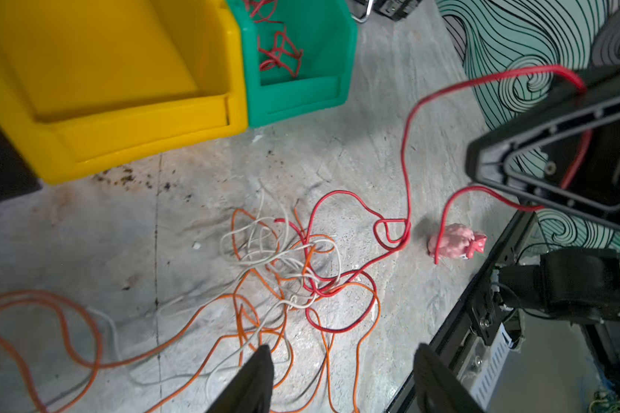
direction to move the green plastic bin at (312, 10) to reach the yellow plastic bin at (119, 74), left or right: left
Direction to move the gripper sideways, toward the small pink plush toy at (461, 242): right.
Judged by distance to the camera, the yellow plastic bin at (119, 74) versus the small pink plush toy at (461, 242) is closer.
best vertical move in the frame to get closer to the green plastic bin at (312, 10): up
